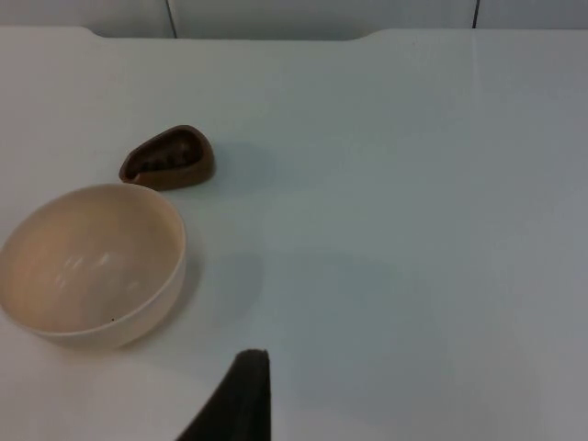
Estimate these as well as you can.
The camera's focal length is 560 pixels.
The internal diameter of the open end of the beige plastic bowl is 13.6 cm.
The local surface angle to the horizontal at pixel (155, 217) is 76°.
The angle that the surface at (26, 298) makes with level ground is 70°.
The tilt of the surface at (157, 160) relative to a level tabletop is 17°.
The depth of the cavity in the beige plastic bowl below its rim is 6.7 cm.
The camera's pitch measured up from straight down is 42°.
